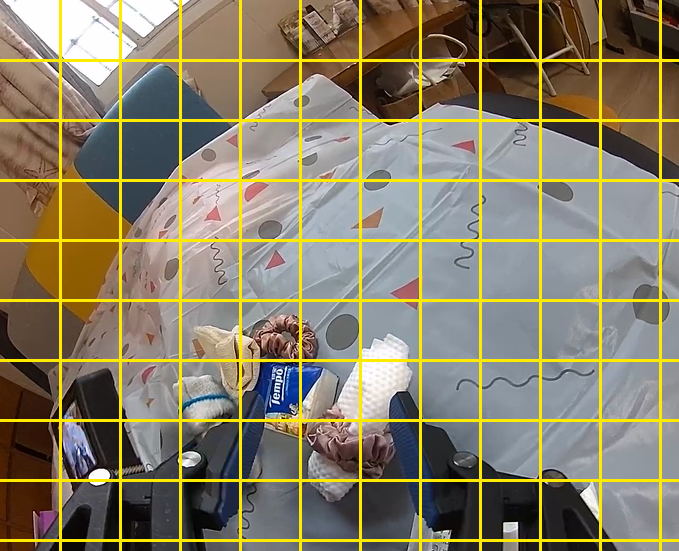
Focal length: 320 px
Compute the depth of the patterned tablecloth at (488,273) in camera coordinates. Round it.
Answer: 0.21 metres
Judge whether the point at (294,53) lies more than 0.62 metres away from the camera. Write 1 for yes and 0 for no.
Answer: 1
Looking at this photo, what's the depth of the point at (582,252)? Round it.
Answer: 0.17 metres
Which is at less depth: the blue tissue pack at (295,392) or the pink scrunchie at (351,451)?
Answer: the pink scrunchie
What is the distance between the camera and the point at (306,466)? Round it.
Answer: 0.20 metres
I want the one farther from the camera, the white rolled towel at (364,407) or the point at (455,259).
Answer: the point at (455,259)
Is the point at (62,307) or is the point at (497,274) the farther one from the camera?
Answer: the point at (62,307)
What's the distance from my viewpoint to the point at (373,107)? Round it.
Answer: 0.74 metres
